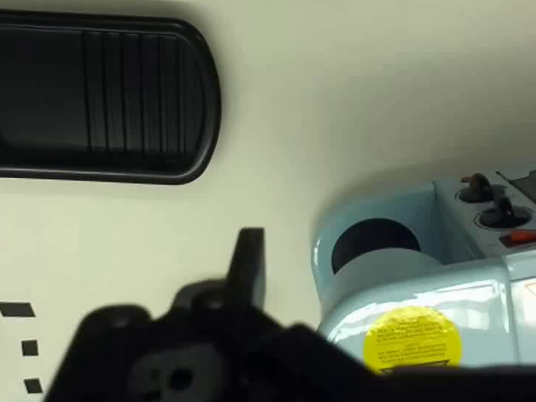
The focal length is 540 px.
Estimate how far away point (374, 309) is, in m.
0.35
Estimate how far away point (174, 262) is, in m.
0.57
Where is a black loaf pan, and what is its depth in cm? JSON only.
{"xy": [77, 95], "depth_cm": 52.0}
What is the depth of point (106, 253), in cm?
57.4
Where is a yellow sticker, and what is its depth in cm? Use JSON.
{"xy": [411, 337], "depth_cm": 35.6}
